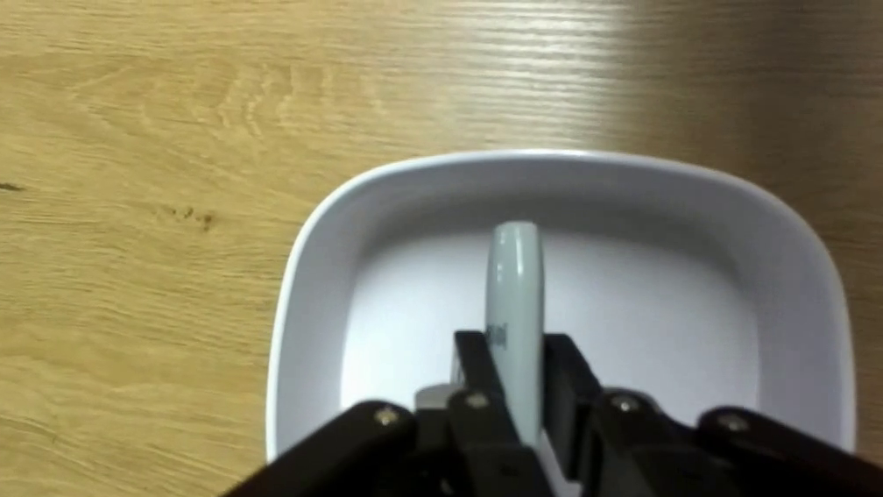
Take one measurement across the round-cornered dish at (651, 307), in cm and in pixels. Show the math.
Actual span ≈ 16.6 cm
Opposite edges: (277, 306), (844, 297)
Span in the image = √((844 − 277)² + (306 − 297)²) = 567 px
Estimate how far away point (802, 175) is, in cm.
23.2
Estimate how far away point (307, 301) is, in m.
0.23
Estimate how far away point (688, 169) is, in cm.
18.6
